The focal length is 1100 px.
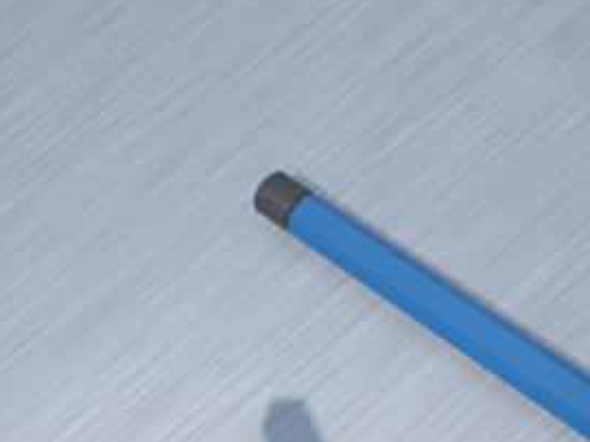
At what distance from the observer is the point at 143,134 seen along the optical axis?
0.737 ft

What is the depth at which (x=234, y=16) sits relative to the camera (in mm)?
230

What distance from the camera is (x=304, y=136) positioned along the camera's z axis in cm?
21.6

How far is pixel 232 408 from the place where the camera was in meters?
0.200

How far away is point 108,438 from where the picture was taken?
8.02 inches

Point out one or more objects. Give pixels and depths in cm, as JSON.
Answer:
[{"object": "pencil", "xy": [462, 322], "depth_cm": 18.7}]

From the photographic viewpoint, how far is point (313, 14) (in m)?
0.225
